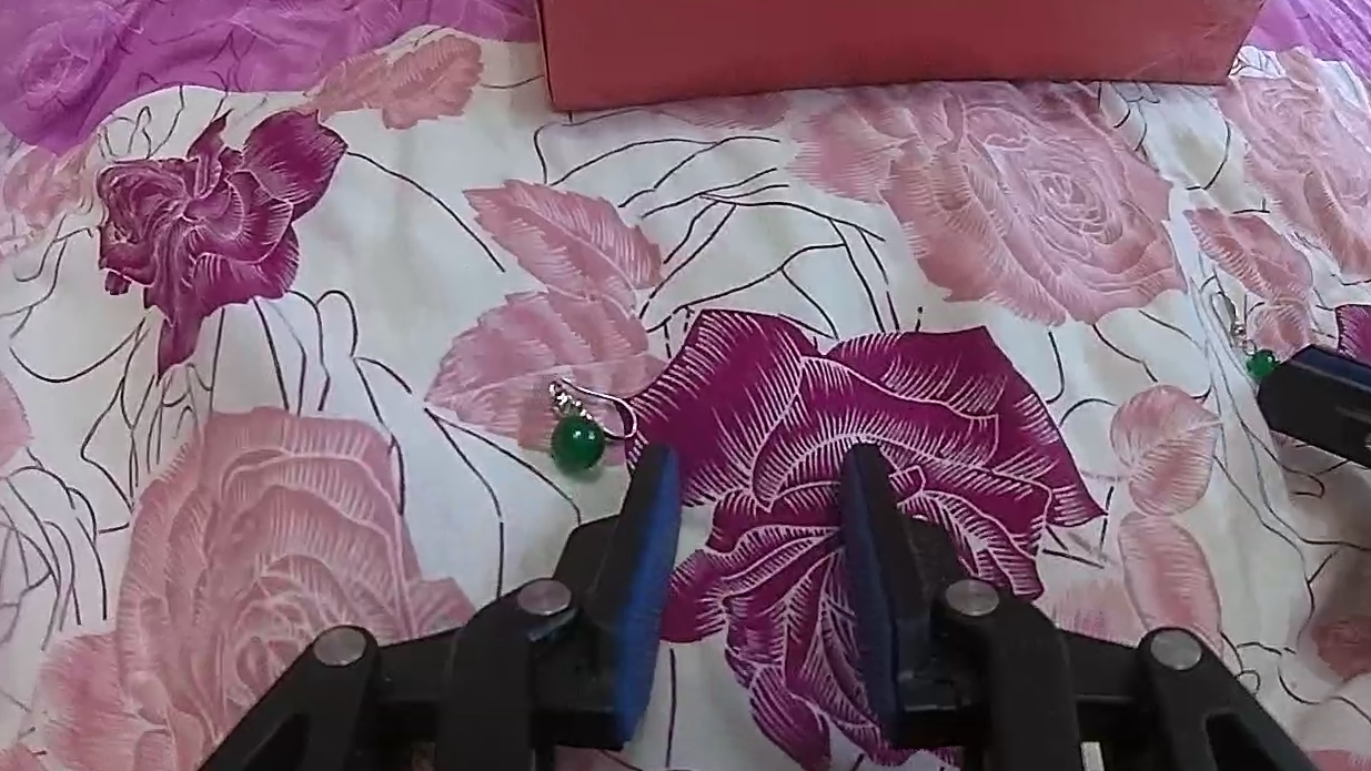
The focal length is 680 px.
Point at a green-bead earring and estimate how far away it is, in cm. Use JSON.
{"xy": [577, 444], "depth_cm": 11.3}
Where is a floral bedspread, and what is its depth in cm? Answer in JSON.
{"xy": [251, 239], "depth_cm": 12.2}
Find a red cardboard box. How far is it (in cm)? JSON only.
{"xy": [639, 22], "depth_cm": 14.8}
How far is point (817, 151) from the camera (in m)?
0.166
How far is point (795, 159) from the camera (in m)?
0.163
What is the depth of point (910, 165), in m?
0.166
